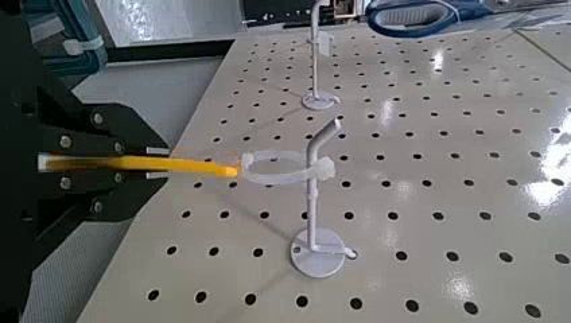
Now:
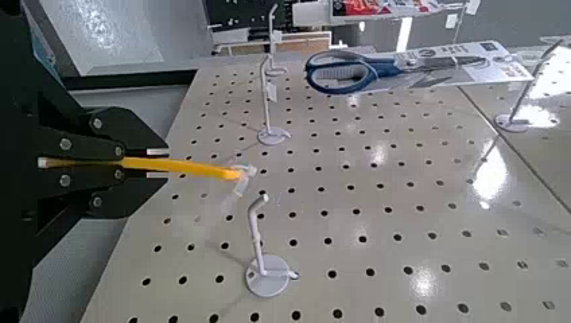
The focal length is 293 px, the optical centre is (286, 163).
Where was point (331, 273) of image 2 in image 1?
[401, 255]
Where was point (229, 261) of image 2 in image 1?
[270, 233]
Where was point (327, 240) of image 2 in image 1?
[392, 214]
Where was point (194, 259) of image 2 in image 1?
[228, 227]
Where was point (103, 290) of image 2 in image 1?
[122, 256]
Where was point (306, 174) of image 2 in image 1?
[361, 140]
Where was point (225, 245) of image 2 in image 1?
[265, 214]
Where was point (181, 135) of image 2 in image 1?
[215, 100]
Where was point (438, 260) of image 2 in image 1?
[547, 247]
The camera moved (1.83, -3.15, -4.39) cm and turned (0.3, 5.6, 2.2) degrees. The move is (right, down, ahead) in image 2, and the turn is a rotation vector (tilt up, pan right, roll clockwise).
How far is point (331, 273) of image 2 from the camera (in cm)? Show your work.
Match in image 1: (401, 255)
Lens distortion: small
Corrected for the turn = (401, 255) rotated by (-0.3, -5.6, -2.2) degrees = (373, 250)
Disparity in x = 373 − 331 = 42 px
Pixels from centre = 373 − 286 = 87 px
Depth = (focal length × move right − pixels from centre × move ahead) ÷ disparity = (293 × 1.83 − 87 × (-4.39)) ÷ 42 = (536.19 − (-381.93)) ÷ 42 = 918.12 ÷ 42 = 21.9 cm
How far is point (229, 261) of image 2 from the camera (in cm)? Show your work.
Match in image 1: (270, 233)
Lens distortion: small
Corrected for the turn = (270, 233) rotated by (-0.3, -5.6, -2.2) degrees = (244, 236)
Disparity in y = 236 − 261 = -25 px
Pixels from centre = 236 − 163 = 73 px
Depth = (focal length × move down − pixels from centre × move ahead) ÷ disparity = (293 × (-3.15) − 73 × (-4.39)) ÷ (-25) = (-922.95 − (-320.47)) ÷ (-25) = -602.48 ÷ (-25) = 24.1 cm
